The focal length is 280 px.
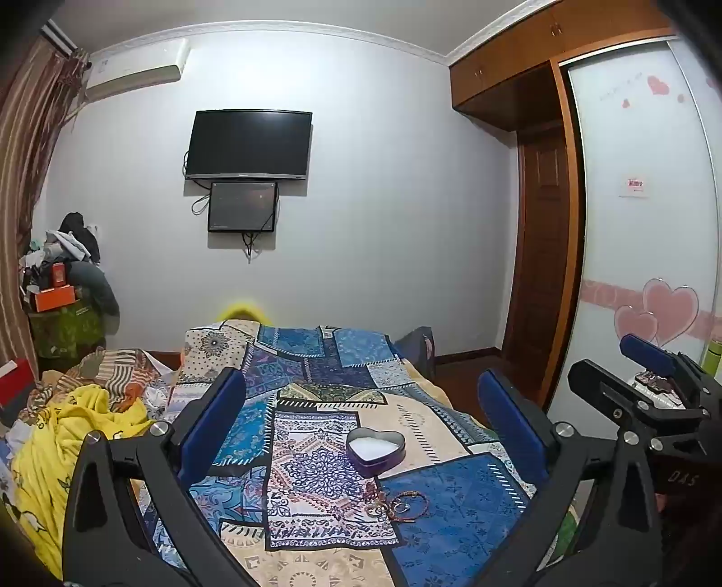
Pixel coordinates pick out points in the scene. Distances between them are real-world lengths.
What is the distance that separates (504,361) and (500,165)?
167.4 cm

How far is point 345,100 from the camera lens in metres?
1.499

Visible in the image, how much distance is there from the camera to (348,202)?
1647 millimetres

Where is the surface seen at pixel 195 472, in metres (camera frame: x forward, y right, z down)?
(0.062, -0.053, 0.058)

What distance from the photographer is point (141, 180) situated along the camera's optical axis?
1.199 meters

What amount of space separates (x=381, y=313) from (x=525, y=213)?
1.449m

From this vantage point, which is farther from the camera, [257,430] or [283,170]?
[283,170]

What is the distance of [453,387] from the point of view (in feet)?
5.872

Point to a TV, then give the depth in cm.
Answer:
(248, 145), 132.6 cm

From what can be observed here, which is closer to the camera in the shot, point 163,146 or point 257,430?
point 257,430

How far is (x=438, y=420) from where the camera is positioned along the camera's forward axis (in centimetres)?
51.3

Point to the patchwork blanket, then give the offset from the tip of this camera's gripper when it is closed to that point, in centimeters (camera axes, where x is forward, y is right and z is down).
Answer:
[316,407], offset (40.4, -9.3, 20.5)

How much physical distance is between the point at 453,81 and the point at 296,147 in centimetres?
139.8

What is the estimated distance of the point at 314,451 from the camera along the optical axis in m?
0.420

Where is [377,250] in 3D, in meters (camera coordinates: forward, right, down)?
(1.764, 0.101, -0.259)

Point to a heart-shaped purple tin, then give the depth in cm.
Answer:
(376, 452), 40.7 cm

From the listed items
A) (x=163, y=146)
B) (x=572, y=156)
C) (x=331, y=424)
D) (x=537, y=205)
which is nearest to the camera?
(x=331, y=424)

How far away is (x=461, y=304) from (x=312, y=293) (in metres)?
1.148

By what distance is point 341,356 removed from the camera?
96.9 centimetres

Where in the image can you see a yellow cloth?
(68, 434)

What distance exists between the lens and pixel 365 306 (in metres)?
1.812
